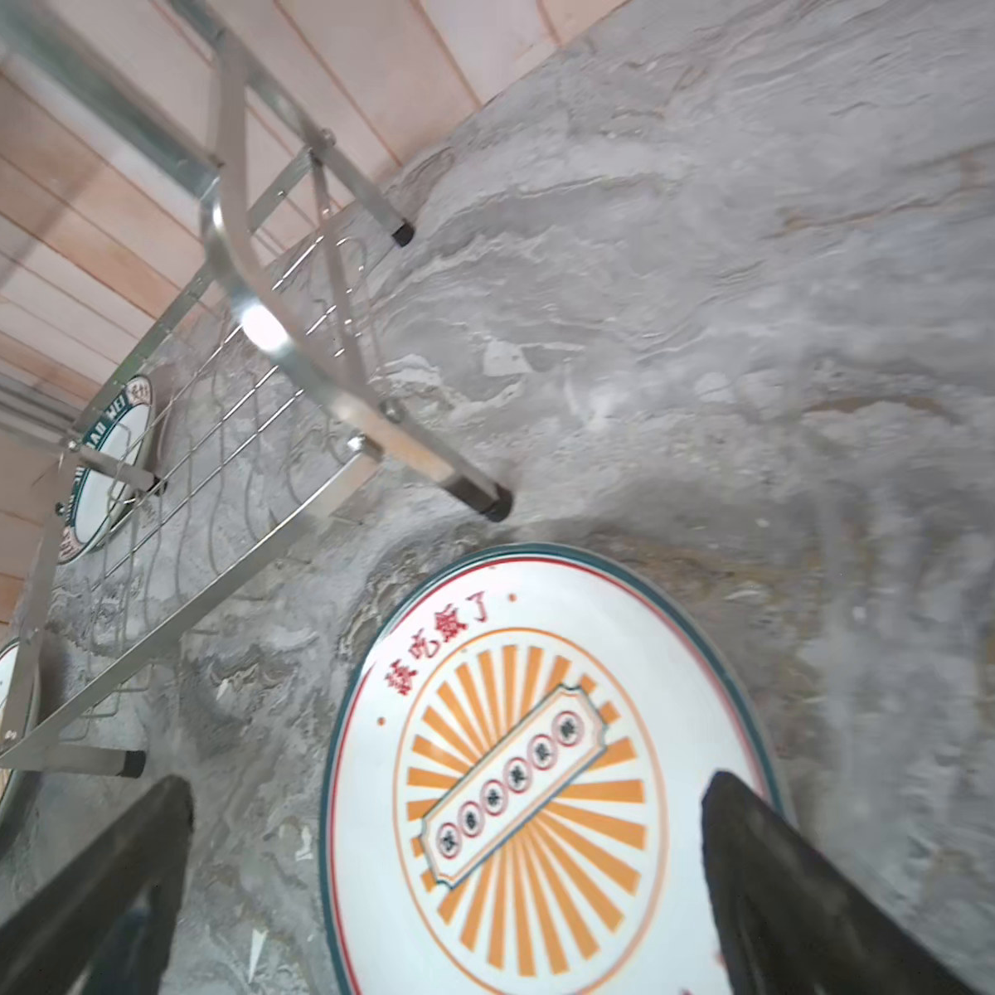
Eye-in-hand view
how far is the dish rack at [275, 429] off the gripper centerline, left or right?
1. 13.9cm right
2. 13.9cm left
2
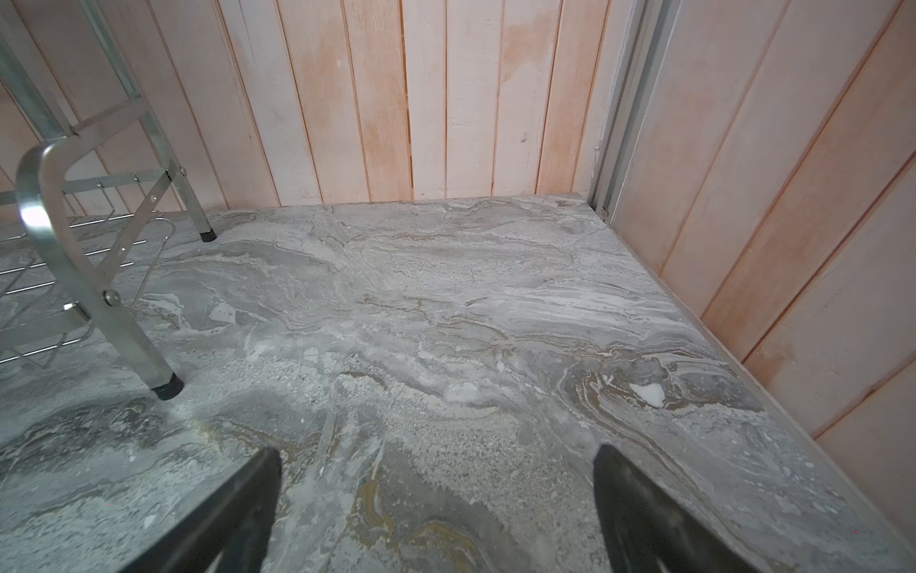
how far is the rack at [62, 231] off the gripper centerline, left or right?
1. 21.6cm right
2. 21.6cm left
2
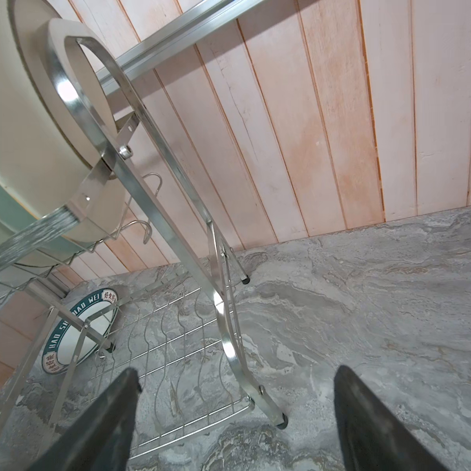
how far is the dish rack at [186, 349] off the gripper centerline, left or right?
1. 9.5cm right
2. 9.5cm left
2
